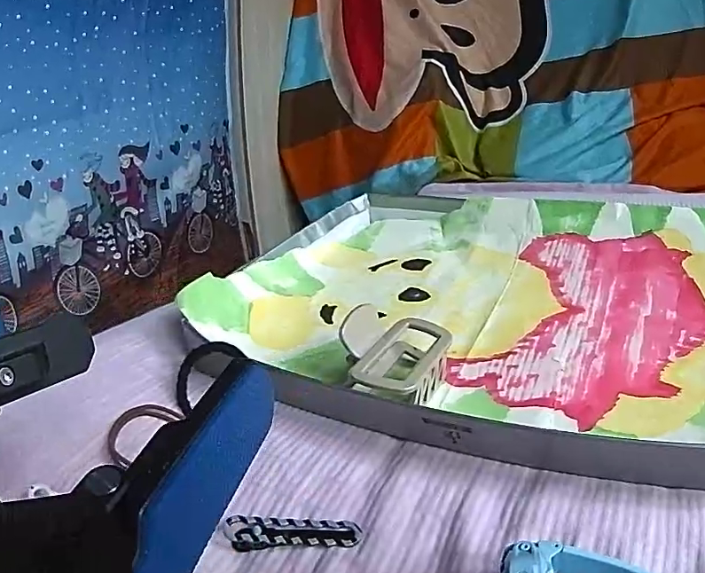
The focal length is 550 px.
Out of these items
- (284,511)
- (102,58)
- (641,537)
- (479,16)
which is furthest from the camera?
(479,16)

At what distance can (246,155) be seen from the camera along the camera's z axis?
4.645 feet

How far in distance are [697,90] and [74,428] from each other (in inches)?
55.42

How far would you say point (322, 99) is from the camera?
1.43 meters

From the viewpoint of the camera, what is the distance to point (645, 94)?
44.82 inches

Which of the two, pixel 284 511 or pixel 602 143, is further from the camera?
pixel 602 143

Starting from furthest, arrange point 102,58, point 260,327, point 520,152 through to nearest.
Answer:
point 520,152 > point 102,58 > point 260,327

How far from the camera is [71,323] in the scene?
0.544 ft

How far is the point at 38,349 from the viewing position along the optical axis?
0.15 meters

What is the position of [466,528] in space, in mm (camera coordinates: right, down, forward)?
(42, 103, 211)

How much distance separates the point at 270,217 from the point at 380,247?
1102 mm

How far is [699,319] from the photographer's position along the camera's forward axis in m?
0.30

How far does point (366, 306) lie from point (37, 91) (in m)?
0.79

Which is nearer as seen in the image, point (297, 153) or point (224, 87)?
point (224, 87)

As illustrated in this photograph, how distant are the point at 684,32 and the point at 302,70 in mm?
1051

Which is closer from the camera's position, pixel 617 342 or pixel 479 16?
pixel 617 342

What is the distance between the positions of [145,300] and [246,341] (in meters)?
0.83

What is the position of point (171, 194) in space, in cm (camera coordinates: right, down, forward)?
(-39.3, -17.9, 111.1)

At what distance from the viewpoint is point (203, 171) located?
1192 millimetres

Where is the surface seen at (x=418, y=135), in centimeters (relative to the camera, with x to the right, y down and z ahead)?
(15.5, -36.9, 129.2)

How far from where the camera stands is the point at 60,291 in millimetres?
906

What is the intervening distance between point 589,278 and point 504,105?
1078 millimetres

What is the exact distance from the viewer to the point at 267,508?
0.765 feet
